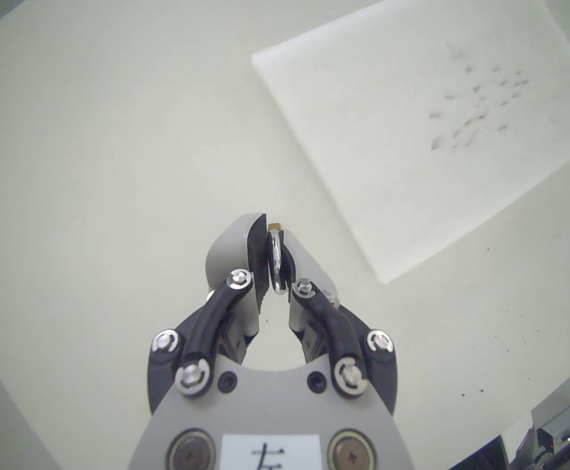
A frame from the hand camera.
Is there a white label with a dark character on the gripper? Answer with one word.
Yes

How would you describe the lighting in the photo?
Bright and fairly even

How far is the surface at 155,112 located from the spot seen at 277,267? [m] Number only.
0.150

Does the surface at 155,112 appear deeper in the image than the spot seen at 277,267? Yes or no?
yes

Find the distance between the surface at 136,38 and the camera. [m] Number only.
0.152

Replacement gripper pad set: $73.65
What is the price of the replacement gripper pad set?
$73.65

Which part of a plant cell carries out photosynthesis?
The chloroplast

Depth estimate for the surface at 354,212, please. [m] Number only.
0.163

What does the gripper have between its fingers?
A small shiny metal object

